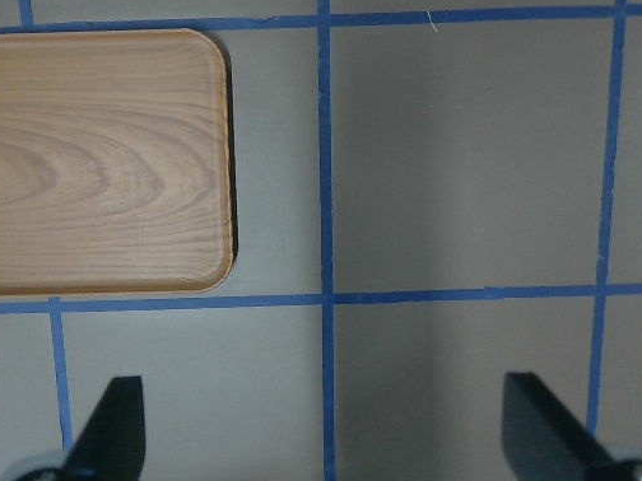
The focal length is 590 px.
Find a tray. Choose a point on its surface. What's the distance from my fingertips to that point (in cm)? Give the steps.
Where the fingertips would meet: pixel (319, 388), depth ≈ 16.0 cm
Tray: pixel (42, 163), depth ≈ 50.0 cm
Forward = object depth − fingertip depth = 50.0 − 16.0 = 34.0 cm
Right of the fingertips ≈ -21.0 cm
Down from the fingertips ≈ -6.8 cm
Total distance = √(forward² + right² + down²) = √(34.0² + (-21.0)² + (-6.8)²) = 40.5 cm
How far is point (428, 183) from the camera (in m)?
0.504
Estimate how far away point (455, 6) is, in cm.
47.8
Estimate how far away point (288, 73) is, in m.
0.488
